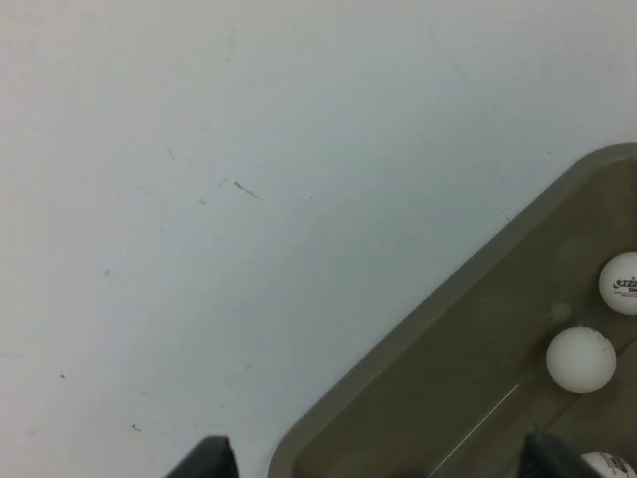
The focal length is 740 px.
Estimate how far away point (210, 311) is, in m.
0.333
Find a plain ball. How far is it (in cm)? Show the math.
Pixel: (579, 356)
Endpoints: (546, 359), (616, 359)
Size in the image = 616 - 546 = 70 px
True size ≈ 3.9 cm
Distance = focal length × true size / size in the image = 740 × 3.9 / 70 = 41.2 cm
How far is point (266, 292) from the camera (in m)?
0.348
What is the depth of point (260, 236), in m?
0.328
